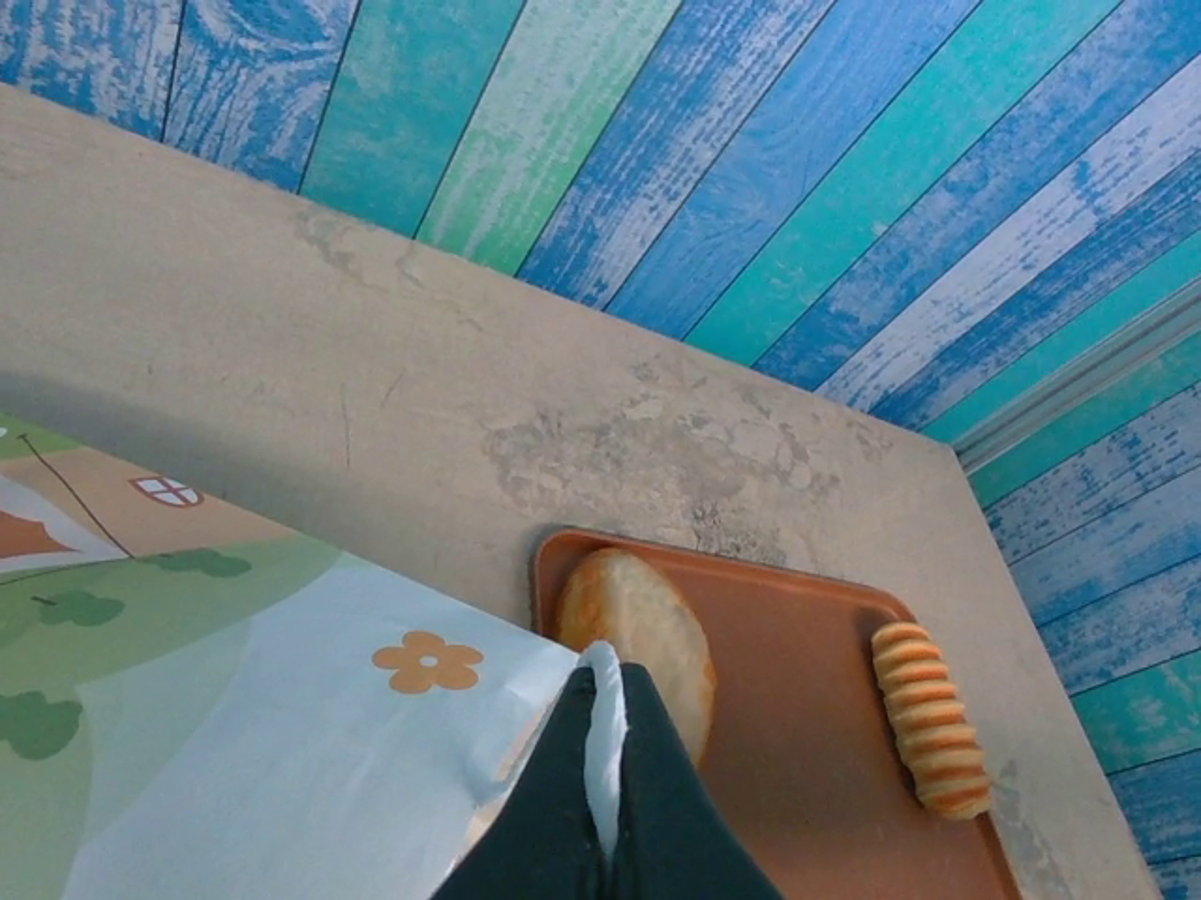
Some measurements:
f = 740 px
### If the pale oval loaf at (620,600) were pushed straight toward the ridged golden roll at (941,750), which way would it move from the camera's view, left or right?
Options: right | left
right

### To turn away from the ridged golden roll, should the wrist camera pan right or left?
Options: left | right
left

